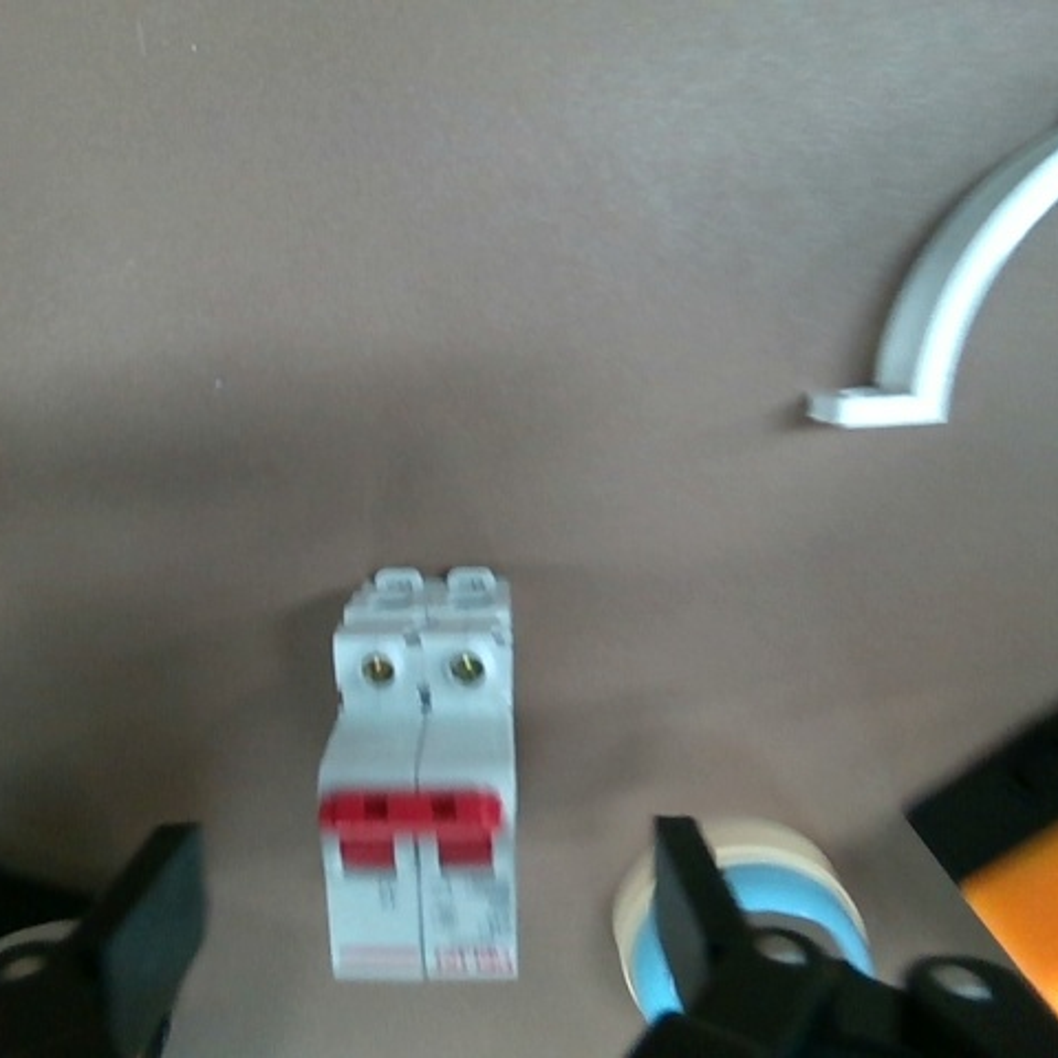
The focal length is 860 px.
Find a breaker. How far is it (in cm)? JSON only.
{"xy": [419, 770], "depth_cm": 15.3}
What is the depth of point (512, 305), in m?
0.190
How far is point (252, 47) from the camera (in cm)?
17.6
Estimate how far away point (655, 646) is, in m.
0.211
